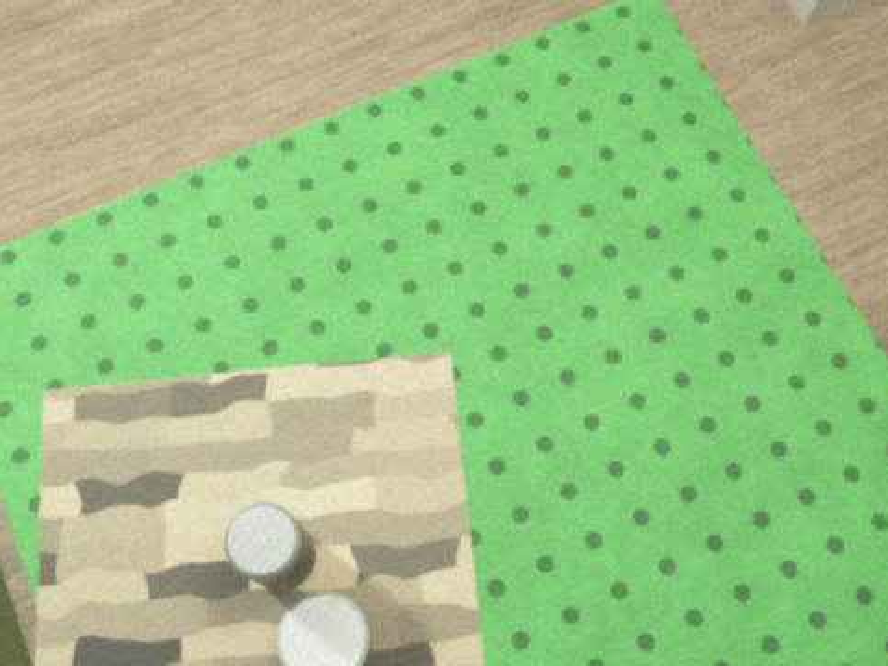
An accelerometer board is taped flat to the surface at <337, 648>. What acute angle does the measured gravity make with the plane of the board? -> 90°
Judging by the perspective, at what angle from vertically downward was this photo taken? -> 19°
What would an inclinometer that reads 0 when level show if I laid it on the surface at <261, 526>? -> 0°
